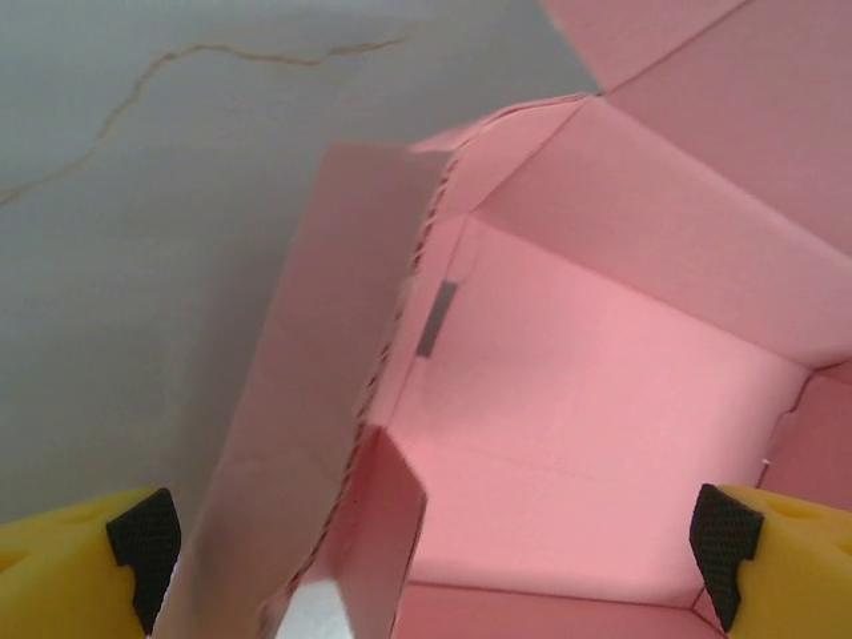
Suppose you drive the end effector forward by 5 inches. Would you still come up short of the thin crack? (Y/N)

N

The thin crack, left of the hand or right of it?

left

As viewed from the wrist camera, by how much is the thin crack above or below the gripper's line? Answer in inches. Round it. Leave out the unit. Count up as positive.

3

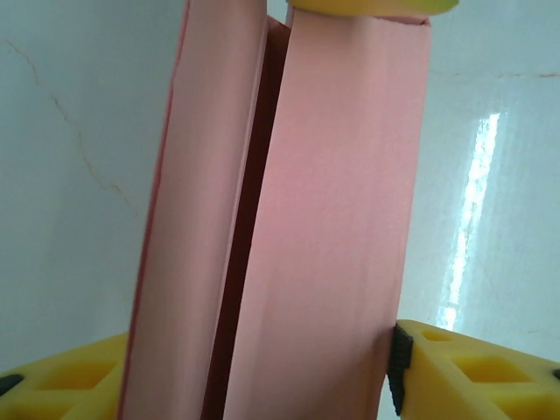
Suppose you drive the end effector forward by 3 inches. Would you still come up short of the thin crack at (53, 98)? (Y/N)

Y

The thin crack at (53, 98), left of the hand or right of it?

left

